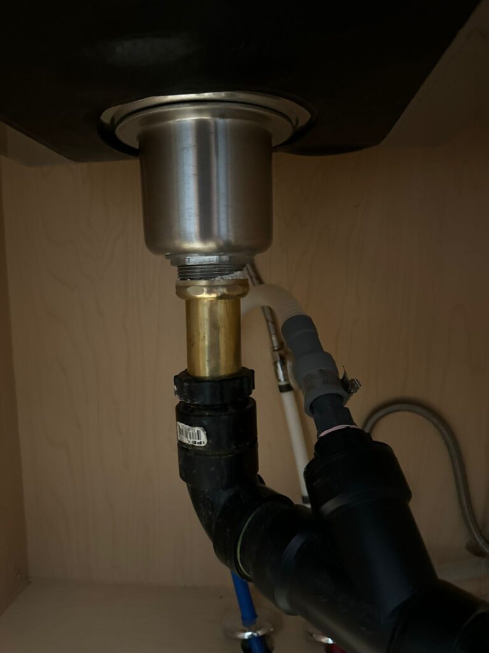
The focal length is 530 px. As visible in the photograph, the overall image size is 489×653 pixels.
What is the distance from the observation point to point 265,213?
49 cm

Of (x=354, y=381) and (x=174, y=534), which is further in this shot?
(x=174, y=534)

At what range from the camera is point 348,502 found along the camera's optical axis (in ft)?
1.42

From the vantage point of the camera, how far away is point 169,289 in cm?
85

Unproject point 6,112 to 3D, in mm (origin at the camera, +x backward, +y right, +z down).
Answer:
(-456, -206, -184)

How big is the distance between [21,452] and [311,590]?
66 centimetres

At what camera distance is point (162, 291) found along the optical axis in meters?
0.85

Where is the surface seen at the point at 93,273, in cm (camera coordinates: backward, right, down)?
(-86, -25, -9)

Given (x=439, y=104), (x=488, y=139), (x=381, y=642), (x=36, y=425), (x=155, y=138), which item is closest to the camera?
(x=381, y=642)

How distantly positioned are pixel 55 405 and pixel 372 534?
646 millimetres

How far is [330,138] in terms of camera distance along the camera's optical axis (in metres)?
0.58

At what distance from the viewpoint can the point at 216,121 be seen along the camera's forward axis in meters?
0.46

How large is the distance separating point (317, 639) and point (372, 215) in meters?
0.64

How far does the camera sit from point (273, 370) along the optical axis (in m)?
0.84

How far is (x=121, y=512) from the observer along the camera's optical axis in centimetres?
92

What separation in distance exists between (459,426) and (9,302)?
76cm

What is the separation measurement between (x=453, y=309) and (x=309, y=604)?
0.52m

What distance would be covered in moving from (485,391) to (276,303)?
15.2 inches

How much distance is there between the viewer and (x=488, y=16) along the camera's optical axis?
0.41 meters

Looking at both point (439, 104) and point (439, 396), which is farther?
point (439, 396)

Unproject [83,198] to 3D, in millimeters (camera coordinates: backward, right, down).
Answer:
(-849, -258, -206)

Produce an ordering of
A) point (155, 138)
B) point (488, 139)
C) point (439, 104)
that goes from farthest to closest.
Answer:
point (488, 139)
point (439, 104)
point (155, 138)
